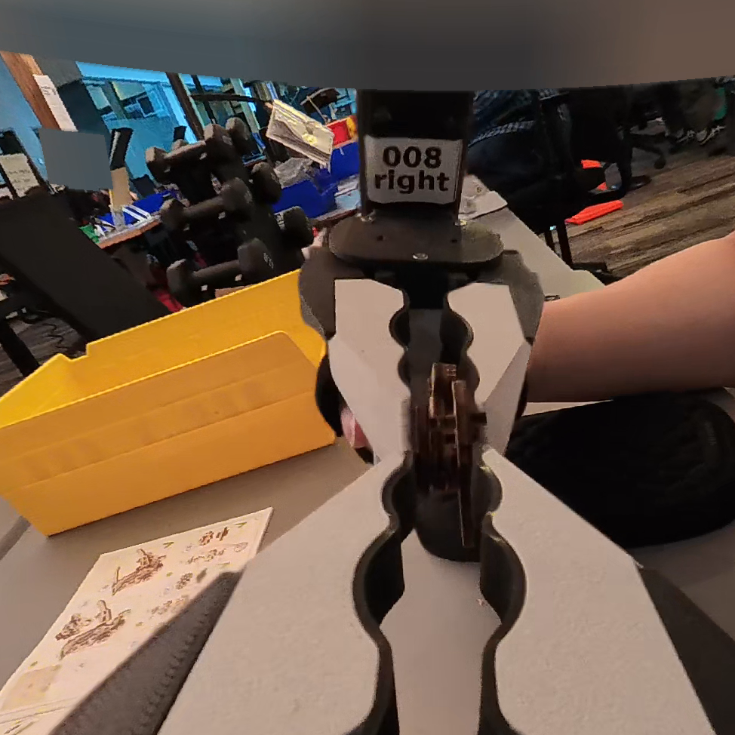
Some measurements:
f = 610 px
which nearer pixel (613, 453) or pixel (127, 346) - Pixel (613, 453)
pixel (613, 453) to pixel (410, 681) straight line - 168 millimeters
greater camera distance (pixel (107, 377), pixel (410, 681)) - Pixel (107, 377)
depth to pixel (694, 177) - 3762 millimeters
